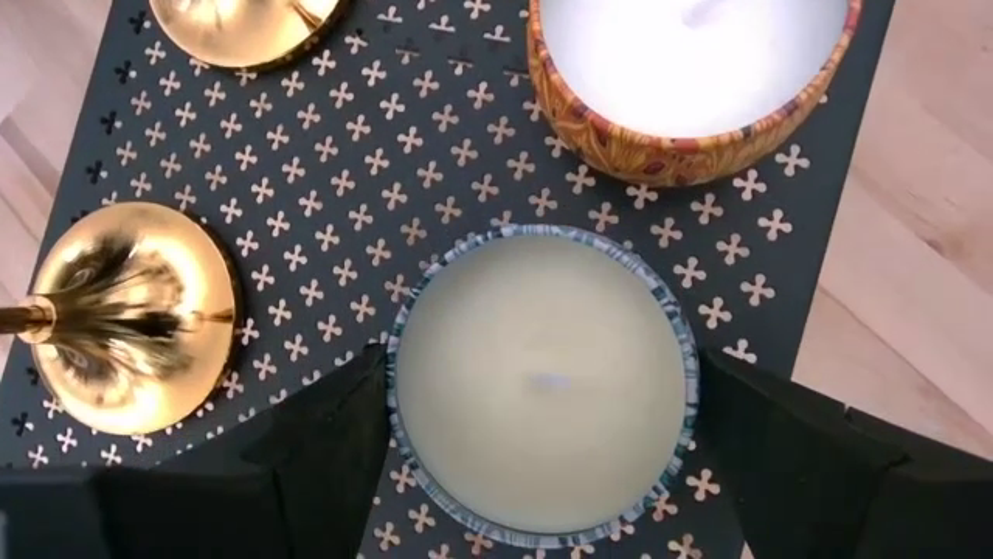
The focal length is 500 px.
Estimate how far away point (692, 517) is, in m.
0.120
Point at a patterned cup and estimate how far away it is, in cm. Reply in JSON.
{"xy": [649, 157], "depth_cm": 9.6}
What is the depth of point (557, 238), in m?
0.099
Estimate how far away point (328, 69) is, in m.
0.144
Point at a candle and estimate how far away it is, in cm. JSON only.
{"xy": [685, 67], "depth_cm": 9.2}
